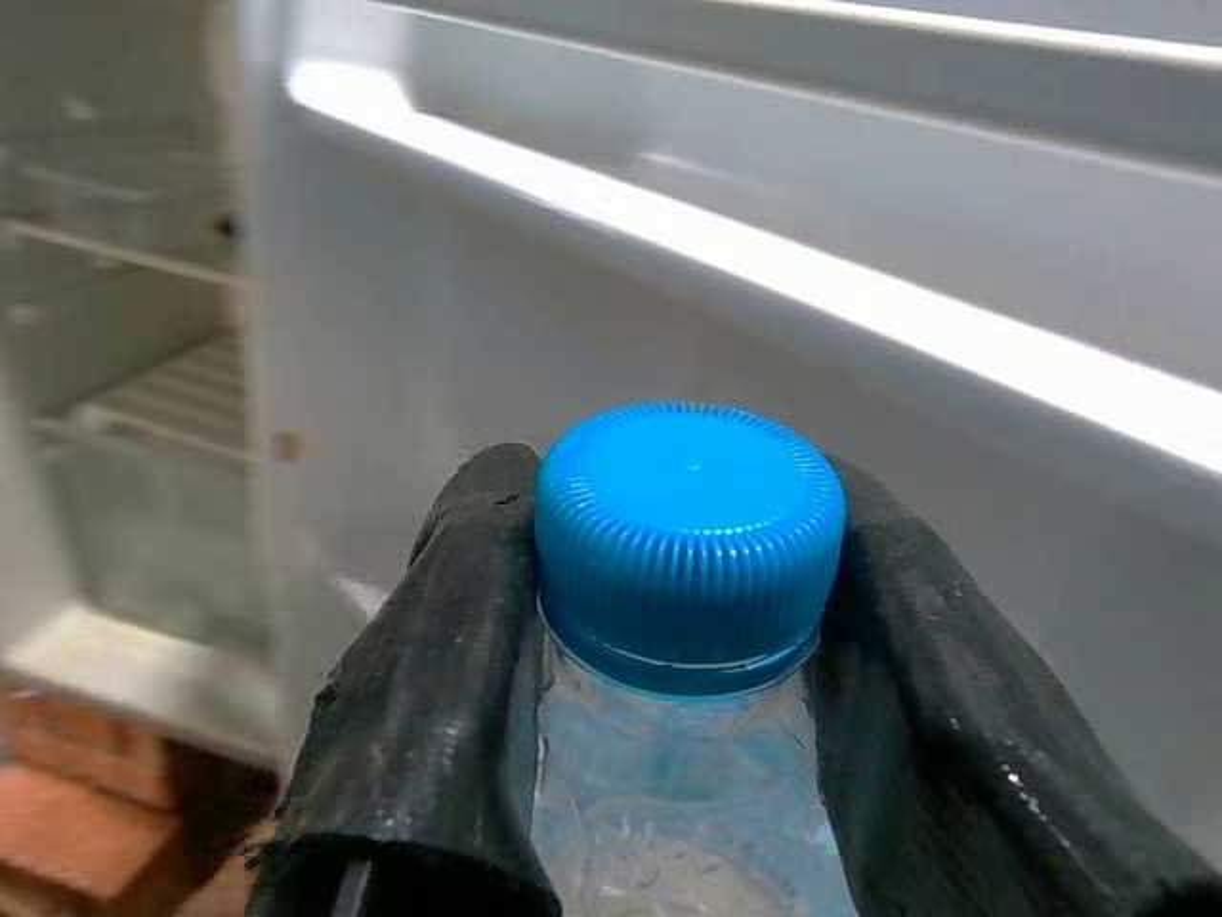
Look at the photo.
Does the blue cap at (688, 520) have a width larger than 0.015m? Yes
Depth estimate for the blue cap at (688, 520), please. About 0.067m
